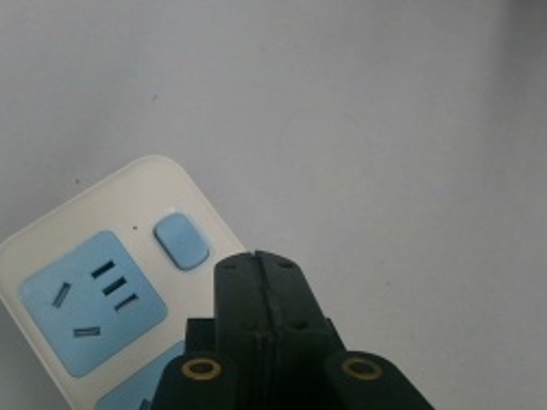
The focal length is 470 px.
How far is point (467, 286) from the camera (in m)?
0.187
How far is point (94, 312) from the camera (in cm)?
14.3
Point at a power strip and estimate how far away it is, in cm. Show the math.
Position in the image: (101, 273)
Endpoints: (37, 352), (225, 226)
Apparent size = sqrt((225 - 37)^2 + (352 - 226)^2) = 226 px
Physical size: about 7.0 cm
Depth = focal length * physical size / apparent size = 470 * 7.0 / 226 = 14.6 cm
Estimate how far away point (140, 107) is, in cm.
19.5
